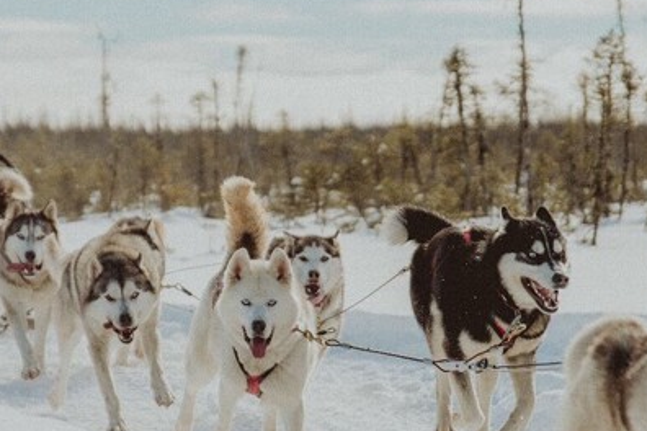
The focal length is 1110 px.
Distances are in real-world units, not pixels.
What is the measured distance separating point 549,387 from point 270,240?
1872 millimetres

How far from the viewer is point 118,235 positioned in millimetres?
6320

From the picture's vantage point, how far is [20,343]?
7.17 metres

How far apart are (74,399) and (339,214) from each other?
576 inches

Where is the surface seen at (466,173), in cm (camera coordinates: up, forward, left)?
(75, 2004, -259)

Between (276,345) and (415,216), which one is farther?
(415,216)

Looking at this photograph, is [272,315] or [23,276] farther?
[23,276]

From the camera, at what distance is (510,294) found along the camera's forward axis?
5383 millimetres

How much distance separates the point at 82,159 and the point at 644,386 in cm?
3169

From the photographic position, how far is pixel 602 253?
14.7m

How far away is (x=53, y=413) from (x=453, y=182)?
15648 millimetres

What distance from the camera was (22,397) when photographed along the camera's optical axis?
667 cm

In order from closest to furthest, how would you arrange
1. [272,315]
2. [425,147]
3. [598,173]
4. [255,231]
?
[272,315]
[255,231]
[598,173]
[425,147]

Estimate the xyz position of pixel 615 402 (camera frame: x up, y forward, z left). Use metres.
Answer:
(-0.54, 3.17, -0.84)

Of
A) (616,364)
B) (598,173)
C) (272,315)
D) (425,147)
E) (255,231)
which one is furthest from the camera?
(425,147)

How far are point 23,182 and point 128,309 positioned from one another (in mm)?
2160

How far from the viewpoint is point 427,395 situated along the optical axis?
6680 millimetres

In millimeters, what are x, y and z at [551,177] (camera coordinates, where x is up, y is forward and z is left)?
(824, 23567, -4884)

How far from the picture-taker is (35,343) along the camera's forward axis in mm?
7273

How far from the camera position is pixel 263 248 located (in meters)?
6.06

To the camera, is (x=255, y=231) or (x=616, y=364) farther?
(x=255, y=231)

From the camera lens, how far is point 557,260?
17.4 feet

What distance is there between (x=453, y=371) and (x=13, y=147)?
40.4 m
